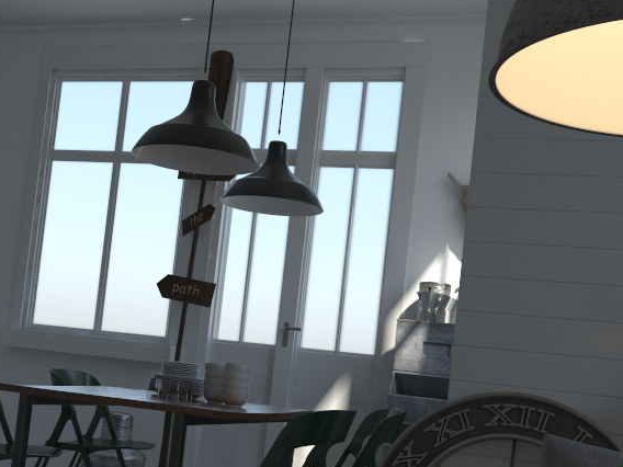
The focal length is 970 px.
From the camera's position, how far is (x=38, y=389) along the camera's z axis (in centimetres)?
419

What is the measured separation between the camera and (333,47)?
7.07 metres

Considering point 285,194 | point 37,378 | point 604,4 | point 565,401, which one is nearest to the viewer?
point 604,4

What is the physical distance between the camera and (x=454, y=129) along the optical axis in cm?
673

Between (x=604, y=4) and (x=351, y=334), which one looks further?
(x=351, y=334)

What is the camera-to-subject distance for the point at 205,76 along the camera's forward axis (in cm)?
734

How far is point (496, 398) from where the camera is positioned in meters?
3.99

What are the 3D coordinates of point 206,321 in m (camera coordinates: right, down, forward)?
(-0.76, 0.64, 7.02)

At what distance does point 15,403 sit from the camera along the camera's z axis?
736cm

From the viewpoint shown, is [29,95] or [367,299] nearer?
[367,299]

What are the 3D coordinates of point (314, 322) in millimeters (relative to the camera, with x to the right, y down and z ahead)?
(19, 630, 6846)

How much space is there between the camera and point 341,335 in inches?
267

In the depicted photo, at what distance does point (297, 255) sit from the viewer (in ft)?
22.6

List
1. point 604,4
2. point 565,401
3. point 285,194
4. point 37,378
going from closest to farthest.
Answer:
point 604,4 → point 565,401 → point 285,194 → point 37,378

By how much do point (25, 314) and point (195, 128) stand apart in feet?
11.3

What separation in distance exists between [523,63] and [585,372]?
2559mm

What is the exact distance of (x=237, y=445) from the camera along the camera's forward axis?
683 cm

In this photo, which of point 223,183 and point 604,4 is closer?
point 604,4

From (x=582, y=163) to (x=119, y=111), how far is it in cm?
440

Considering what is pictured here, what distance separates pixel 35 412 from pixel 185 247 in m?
1.76

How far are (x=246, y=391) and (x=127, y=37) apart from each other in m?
3.84

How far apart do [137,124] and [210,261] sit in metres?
1.28

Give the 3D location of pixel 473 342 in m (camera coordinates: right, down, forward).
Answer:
(0.68, 0.46, 4.11)
